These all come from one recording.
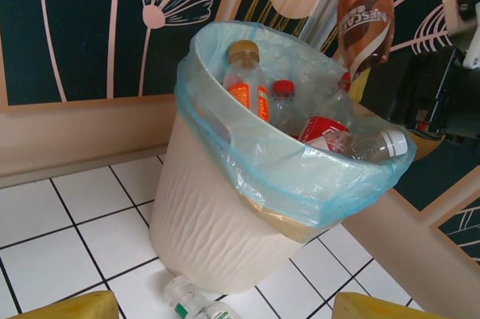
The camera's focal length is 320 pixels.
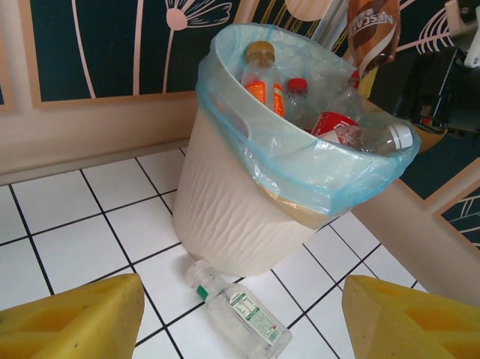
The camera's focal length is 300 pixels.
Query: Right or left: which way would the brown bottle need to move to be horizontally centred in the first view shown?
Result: left
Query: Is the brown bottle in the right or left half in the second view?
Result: right
